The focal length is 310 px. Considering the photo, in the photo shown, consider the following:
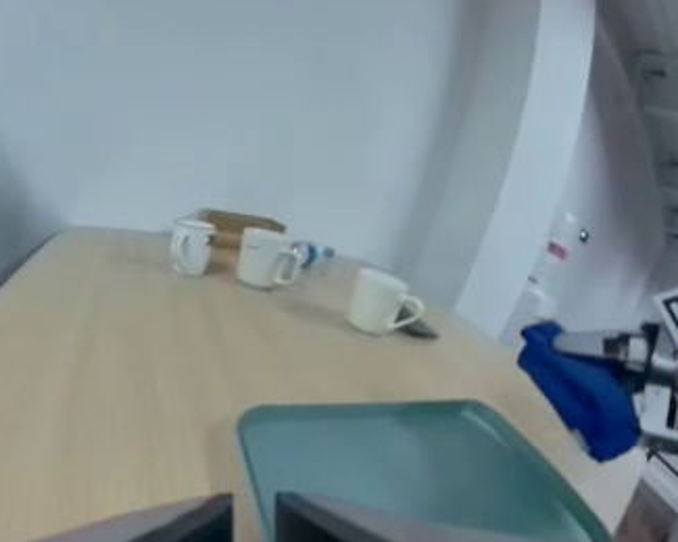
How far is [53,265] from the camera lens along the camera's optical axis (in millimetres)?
392

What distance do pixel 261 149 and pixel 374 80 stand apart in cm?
45.4

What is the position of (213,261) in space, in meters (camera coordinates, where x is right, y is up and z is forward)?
(-0.269, 0.028, 0.656)

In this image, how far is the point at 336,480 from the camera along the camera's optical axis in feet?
0.685

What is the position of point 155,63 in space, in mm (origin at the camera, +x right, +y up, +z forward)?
(-420, 565, 673)

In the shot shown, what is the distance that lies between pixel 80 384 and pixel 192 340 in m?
0.144

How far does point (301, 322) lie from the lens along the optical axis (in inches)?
19.16

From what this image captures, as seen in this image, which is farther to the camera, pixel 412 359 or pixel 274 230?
pixel 274 230

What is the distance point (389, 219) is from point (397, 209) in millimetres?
53

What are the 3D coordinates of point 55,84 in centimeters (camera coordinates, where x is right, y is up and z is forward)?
(-63.8, 51.9, 54.1)

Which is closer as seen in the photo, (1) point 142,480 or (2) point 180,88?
(1) point 142,480

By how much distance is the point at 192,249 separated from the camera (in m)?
0.509

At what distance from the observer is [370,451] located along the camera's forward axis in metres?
0.256

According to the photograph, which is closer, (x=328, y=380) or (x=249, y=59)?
(x=328, y=380)

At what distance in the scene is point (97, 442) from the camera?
5.90 inches

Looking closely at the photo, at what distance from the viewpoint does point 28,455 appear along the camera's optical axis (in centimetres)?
11.2

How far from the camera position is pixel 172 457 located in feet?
0.554

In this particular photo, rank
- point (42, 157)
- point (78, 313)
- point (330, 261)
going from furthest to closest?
point (330, 261)
point (42, 157)
point (78, 313)

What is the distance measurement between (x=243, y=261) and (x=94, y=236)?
0.410m

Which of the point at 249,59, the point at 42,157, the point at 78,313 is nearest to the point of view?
the point at 78,313

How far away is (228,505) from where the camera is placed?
8.0 centimetres

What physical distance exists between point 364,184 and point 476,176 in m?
0.458

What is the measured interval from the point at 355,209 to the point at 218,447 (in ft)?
3.373
